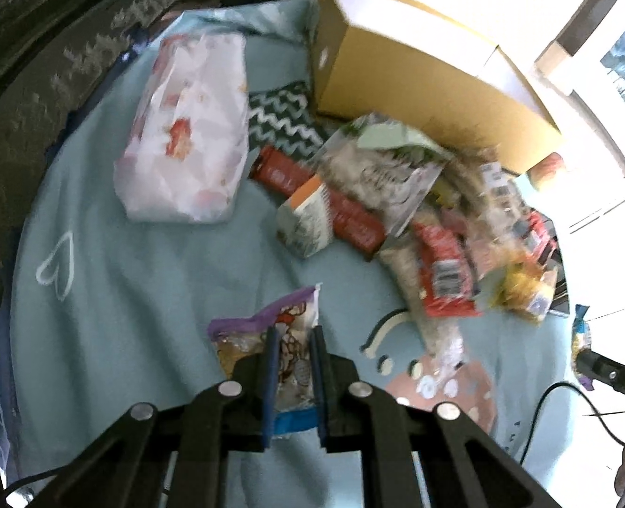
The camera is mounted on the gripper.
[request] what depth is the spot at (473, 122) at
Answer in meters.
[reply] Close to 0.259 meters.
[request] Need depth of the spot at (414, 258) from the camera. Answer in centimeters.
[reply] Depth: 22.4 centimeters.
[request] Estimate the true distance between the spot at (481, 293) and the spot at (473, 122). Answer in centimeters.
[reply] 18.5 centimeters
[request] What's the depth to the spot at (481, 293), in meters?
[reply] The spot at (481, 293) sits about 0.265 meters away.
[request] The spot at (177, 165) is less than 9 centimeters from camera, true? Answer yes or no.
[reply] no
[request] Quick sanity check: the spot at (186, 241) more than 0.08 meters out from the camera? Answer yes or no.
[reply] yes
